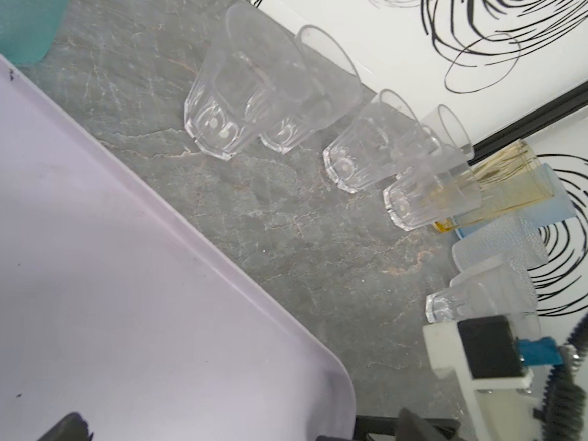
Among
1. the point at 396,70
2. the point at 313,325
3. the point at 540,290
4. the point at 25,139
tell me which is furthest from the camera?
the point at 540,290

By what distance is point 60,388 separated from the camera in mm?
157

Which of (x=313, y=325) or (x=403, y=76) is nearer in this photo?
(x=313, y=325)

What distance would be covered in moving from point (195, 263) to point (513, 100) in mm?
781

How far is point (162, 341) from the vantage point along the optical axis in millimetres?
204

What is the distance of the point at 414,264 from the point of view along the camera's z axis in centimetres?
48.1

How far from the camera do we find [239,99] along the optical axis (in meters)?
0.255

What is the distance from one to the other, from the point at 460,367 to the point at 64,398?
8.70 inches

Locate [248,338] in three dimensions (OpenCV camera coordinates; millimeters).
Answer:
(-36, 85, 251)

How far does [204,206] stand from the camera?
27.3cm

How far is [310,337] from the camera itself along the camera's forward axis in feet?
0.940

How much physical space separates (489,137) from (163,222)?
0.839m

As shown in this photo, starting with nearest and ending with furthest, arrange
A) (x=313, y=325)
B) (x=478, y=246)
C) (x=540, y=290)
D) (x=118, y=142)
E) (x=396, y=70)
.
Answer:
(x=118, y=142) < (x=313, y=325) < (x=478, y=246) < (x=396, y=70) < (x=540, y=290)

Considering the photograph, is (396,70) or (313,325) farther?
(396,70)

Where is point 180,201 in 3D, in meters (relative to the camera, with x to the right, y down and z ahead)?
(-0.093, -0.014, 0.259)

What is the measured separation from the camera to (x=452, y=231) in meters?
0.619

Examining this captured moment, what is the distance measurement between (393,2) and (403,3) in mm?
18

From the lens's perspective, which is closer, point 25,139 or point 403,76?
point 25,139

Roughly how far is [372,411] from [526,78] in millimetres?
686

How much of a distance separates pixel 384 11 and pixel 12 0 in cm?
52.3

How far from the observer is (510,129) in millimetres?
835

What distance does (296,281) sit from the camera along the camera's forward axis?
0.311m

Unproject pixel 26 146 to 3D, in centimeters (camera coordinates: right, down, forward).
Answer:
(-17.1, -4.4, 19.3)
